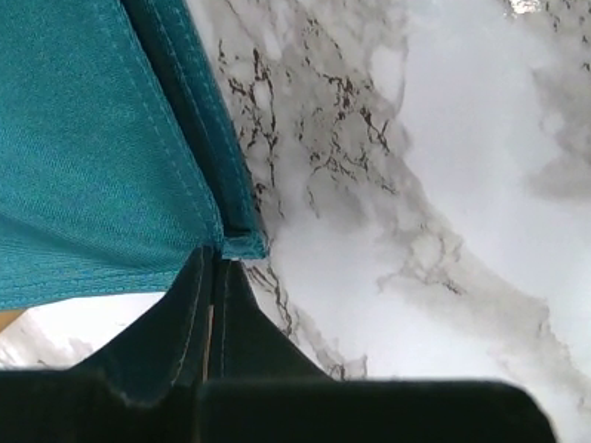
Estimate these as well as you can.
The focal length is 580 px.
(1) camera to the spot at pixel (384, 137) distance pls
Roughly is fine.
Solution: ~0.14 meters.
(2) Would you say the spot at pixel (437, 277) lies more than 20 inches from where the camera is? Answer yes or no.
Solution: No.
